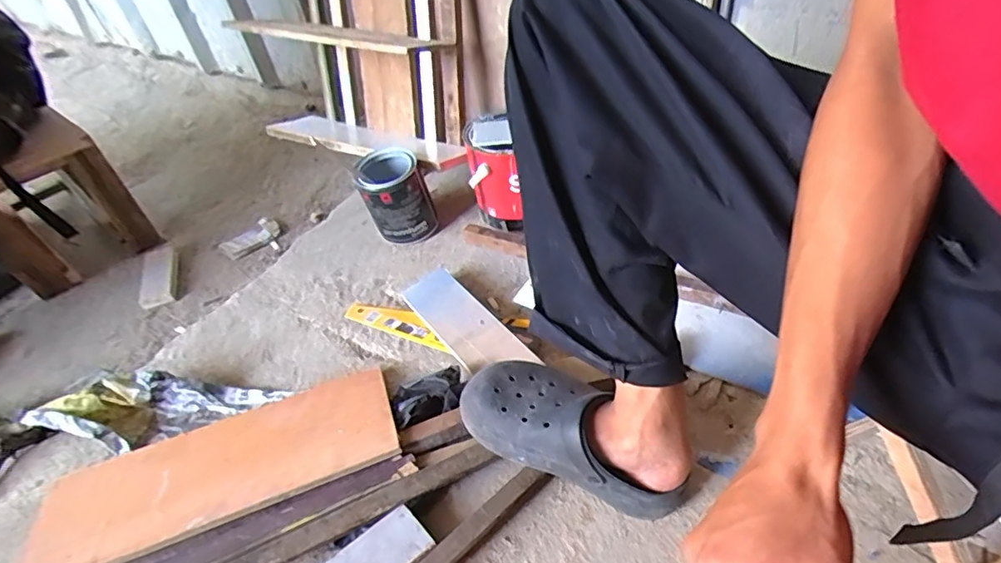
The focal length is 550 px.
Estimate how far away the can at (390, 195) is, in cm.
95.2
